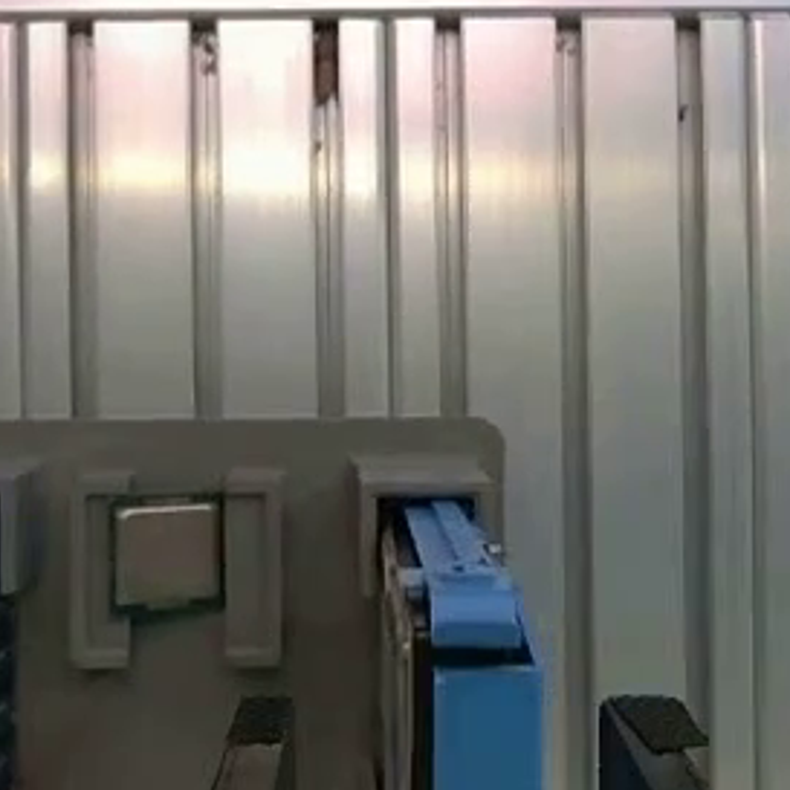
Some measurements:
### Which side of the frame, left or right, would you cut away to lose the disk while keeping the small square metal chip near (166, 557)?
right

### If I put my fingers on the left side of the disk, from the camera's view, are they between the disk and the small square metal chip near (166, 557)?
yes

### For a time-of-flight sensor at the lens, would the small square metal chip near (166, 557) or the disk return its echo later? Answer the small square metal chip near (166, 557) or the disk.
the small square metal chip

